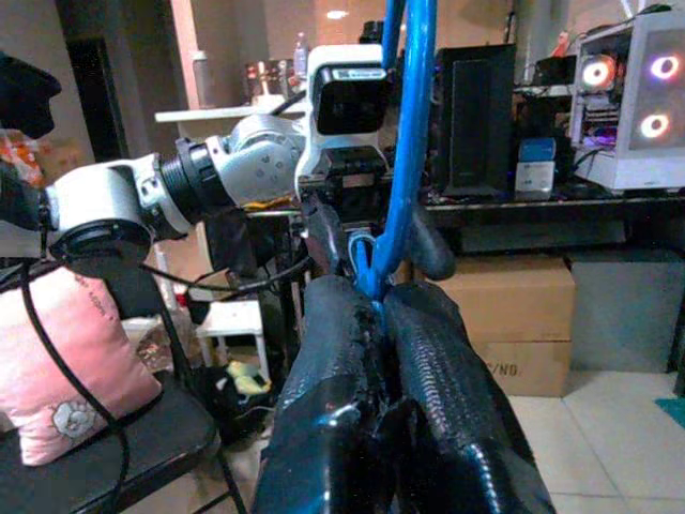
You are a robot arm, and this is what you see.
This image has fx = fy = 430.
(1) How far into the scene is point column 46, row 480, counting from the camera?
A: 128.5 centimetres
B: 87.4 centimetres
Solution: B: 87.4 centimetres
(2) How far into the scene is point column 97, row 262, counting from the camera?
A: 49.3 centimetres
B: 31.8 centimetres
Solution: B: 31.8 centimetres
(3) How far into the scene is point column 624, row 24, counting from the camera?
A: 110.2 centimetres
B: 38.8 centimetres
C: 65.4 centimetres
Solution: A: 110.2 centimetres
